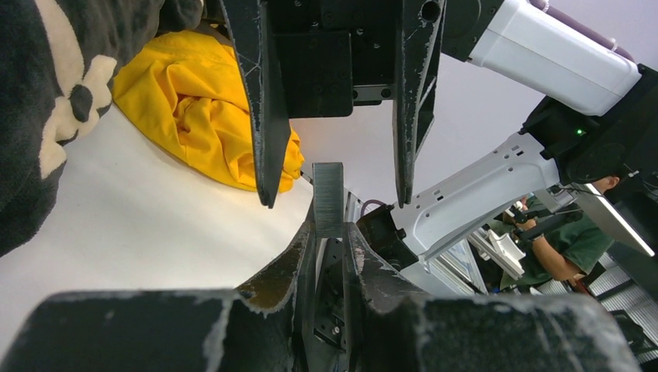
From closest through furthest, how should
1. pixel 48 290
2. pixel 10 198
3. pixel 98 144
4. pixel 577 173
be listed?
pixel 10 198 < pixel 48 290 < pixel 577 173 < pixel 98 144

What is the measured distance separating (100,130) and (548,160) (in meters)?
0.523

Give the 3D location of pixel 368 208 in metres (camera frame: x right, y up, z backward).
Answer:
(0.083, -0.050, -0.807)

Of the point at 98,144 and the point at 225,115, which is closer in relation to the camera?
the point at 98,144

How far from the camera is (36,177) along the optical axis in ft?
0.714

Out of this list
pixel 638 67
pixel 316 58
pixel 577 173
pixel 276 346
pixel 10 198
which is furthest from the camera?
pixel 577 173

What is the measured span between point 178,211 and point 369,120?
0.441 metres

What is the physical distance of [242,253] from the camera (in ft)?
1.427

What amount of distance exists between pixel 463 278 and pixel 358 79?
0.880 metres

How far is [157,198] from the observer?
397 millimetres

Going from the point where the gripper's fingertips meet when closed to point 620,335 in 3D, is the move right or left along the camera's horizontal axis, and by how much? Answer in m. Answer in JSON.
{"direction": "right", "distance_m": 0.029}

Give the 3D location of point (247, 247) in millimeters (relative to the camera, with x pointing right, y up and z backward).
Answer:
(-117, -81, -448)

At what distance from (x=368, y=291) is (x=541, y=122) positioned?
399 mm

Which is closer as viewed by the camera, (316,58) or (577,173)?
(316,58)

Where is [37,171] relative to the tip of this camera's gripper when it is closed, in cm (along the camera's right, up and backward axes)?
(-19.3, 2.9, -6.9)

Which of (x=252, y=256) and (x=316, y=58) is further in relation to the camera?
(x=252, y=256)

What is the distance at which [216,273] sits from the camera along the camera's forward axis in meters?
0.386

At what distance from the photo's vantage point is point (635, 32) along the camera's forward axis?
0.598 meters

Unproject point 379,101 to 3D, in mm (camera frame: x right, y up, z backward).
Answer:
(28, 53, -208)

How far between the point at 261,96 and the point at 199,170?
0.374 meters

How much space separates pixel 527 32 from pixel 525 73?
3.9 centimetres

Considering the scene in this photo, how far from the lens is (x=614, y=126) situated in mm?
327

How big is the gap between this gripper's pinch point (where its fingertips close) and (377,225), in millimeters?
306

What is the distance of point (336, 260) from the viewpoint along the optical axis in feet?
1.814

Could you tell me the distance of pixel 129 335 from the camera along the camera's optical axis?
31 millimetres

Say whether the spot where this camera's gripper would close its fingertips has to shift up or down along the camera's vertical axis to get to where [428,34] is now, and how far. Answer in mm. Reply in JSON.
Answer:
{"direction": "up", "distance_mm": 83}

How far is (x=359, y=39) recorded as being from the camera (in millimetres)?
178
